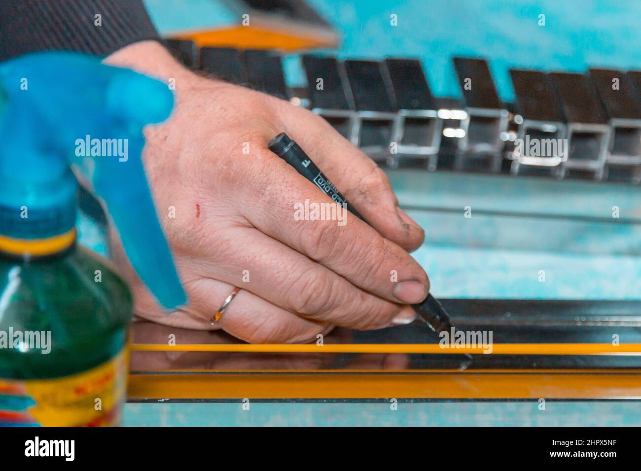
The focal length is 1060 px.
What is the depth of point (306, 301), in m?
0.493
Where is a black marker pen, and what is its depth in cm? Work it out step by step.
Position in the image: (331, 190)
Opposite edges: (279, 134), (450, 330)
Apparent size = sqrt((450 - 279)^2 + (330 - 134)^2) = 260 px
Physical size ≈ 12.0 cm
Depth = focal length * physical size / apparent size = 1060 * 12.0 / 260 = 48.9 cm
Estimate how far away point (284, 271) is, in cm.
49.2
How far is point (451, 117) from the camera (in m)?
0.643
